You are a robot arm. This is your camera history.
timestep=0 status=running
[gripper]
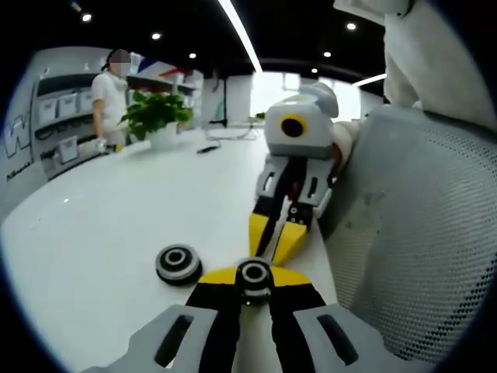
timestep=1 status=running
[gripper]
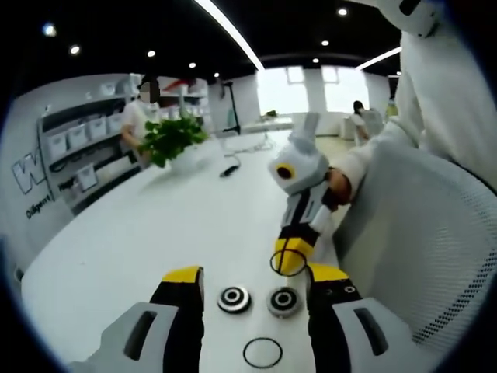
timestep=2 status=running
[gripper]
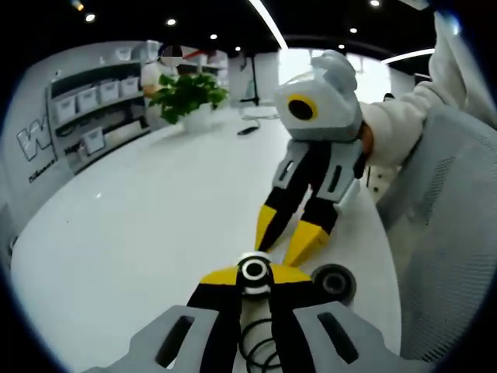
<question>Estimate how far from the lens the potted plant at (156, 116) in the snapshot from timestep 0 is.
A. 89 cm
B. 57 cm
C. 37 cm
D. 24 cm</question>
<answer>B.</answer>
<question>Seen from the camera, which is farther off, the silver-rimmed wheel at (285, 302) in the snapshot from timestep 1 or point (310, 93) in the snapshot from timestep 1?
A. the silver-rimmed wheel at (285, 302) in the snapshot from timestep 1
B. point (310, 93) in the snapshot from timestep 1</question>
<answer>B.</answer>
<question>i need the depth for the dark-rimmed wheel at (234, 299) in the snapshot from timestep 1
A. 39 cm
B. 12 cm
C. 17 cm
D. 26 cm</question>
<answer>C.</answer>
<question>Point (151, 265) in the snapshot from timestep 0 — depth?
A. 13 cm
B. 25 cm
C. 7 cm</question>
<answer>A.</answer>
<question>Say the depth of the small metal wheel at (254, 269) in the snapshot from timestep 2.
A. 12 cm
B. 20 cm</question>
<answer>A.</answer>
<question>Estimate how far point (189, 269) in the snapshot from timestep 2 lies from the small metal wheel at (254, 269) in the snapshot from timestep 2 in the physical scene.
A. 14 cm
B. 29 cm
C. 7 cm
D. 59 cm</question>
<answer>C.</answer>
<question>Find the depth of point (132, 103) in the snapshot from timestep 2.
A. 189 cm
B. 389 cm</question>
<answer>A.</answer>
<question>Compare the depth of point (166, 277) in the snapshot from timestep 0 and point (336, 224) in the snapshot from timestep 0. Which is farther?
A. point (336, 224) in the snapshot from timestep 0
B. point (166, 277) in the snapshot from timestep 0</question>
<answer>A.</answer>
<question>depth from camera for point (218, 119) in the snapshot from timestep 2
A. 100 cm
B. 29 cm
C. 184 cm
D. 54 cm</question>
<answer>A.</answer>
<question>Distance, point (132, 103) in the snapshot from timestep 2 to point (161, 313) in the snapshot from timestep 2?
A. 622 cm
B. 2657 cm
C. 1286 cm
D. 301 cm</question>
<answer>D.</answer>
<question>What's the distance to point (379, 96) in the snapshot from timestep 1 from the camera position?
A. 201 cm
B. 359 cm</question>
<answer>B.</answer>
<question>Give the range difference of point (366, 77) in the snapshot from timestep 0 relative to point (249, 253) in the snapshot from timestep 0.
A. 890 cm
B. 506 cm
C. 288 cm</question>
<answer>C.</answer>
